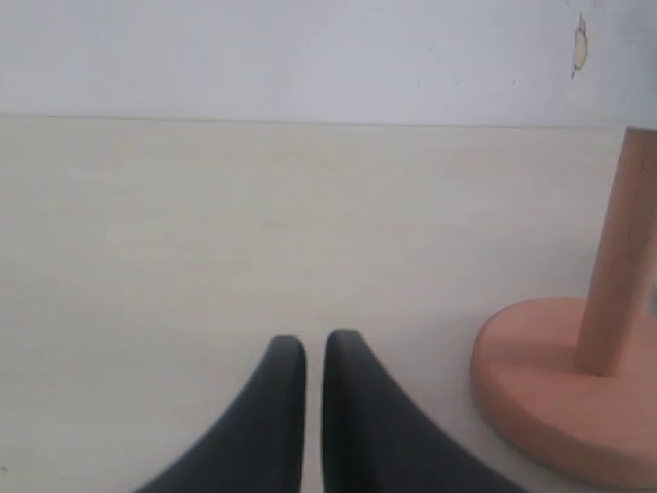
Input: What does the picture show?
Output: A pale, mostly empty surface in front of a white wall, with a reddish-brown round base and upright post on the right and dark gripper fingers at the bottom.
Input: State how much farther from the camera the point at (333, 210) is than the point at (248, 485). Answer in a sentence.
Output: Depth-wise, the point at (333, 210) exceeds the point at (248, 485) by 46.1 centimetres.
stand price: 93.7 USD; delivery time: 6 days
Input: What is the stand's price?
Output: 93.7 USD
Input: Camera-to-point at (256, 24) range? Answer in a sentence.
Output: The scene depth at the point at (256, 24) is 62.3 centimetres.
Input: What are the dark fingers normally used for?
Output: Gripping and picking up objects
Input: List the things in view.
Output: Gripper fingers, pale surface, white wall, reddish-brown round base with a post
